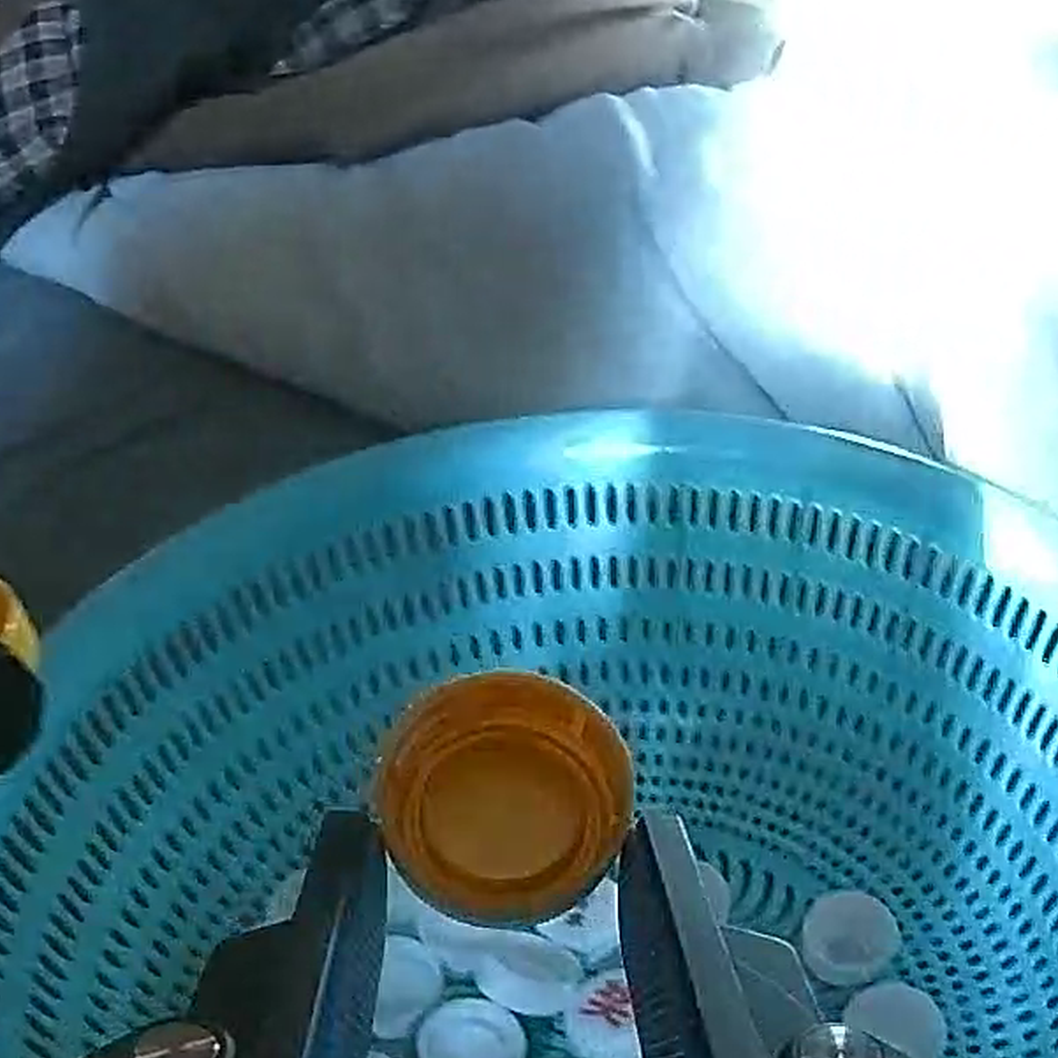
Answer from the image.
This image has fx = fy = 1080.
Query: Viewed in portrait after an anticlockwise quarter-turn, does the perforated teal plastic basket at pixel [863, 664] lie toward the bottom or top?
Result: Top
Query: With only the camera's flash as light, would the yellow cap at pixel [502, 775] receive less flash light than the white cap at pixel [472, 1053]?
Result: No
